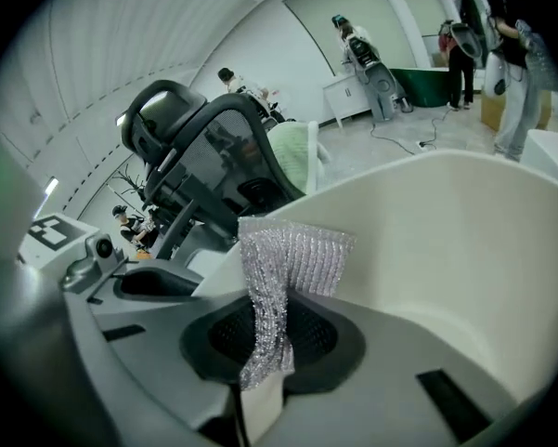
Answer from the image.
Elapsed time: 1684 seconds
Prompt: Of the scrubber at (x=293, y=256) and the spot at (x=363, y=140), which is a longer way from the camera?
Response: the spot at (x=363, y=140)

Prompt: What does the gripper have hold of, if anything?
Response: It seems to be holding a silvery, sparkly piece of ribbed material.

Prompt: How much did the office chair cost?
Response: Can't tell from the photo.

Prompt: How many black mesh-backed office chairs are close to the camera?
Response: There is one black mesh-backed office chair close by.

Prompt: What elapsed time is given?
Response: The elapsed time given is 1684 seconds.

